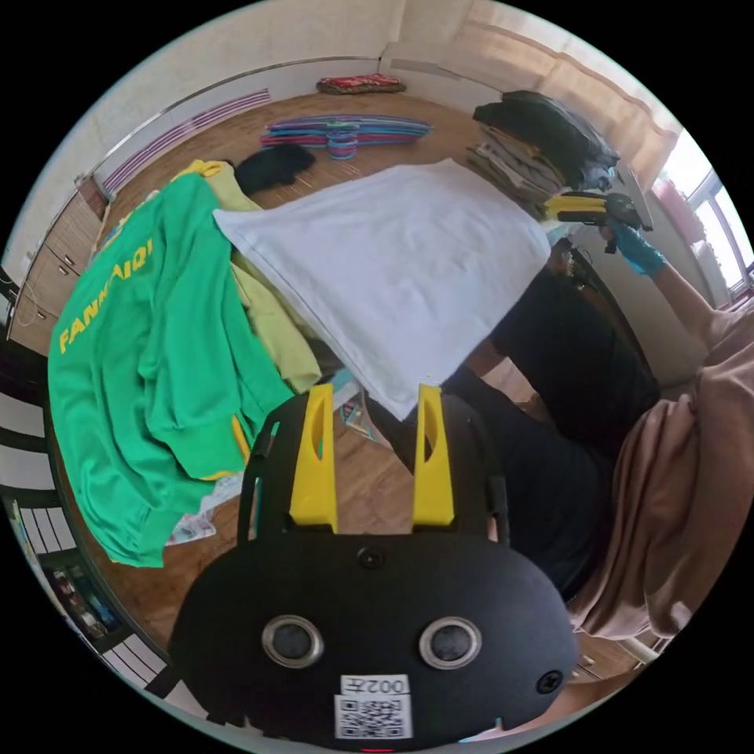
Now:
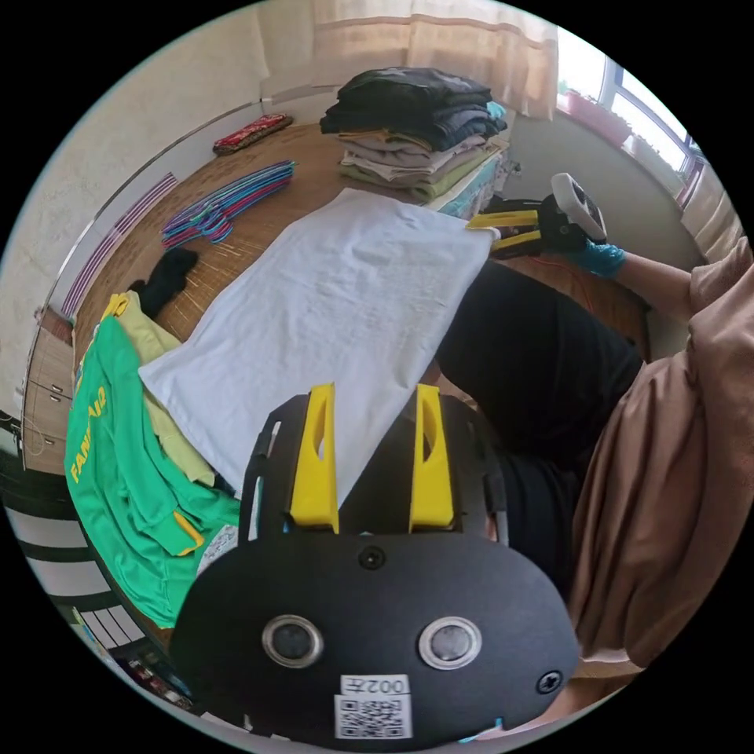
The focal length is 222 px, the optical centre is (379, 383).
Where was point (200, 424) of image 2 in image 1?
[327, 312]
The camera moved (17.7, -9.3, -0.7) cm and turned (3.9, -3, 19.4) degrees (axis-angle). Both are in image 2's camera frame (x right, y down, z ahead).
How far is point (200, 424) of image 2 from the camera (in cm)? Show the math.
Match in image 1: (327, 312)
Lens distortion: too large to triangulate
Depth by eye ≈ 23.6 cm
